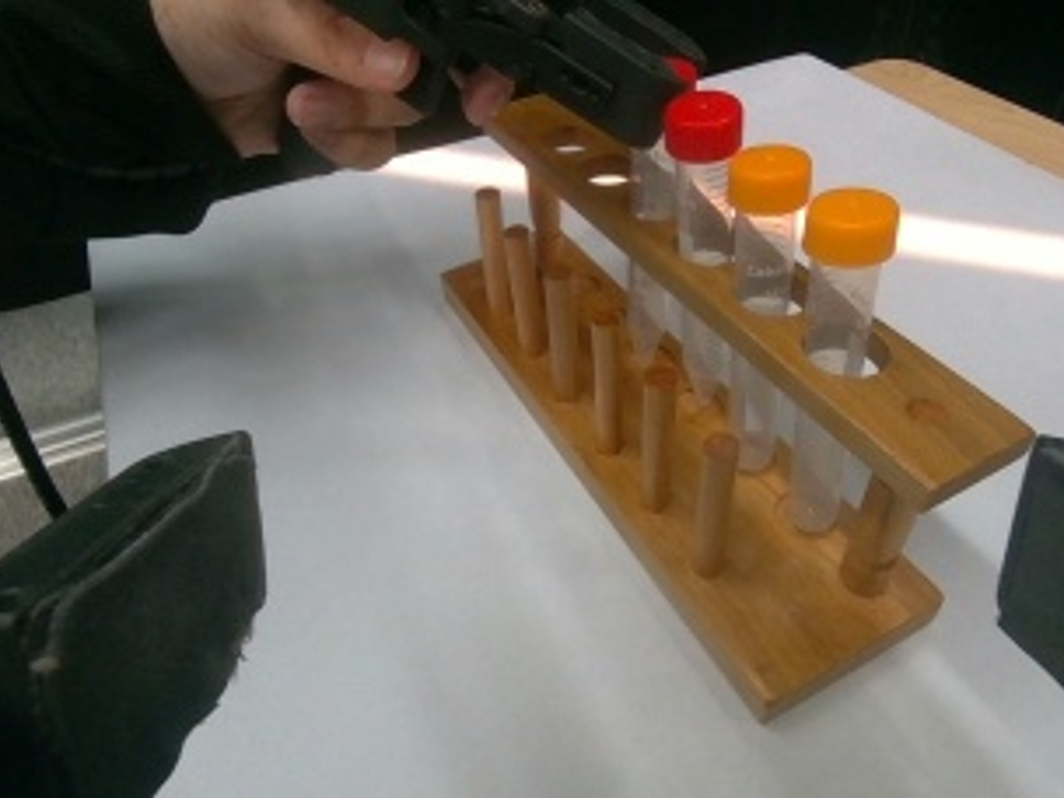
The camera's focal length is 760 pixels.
Planning a pinch grasp: is the red cap at x=705, y=113 narrower than the 1.3 in finger gap? Return JSON. Answer: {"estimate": true}
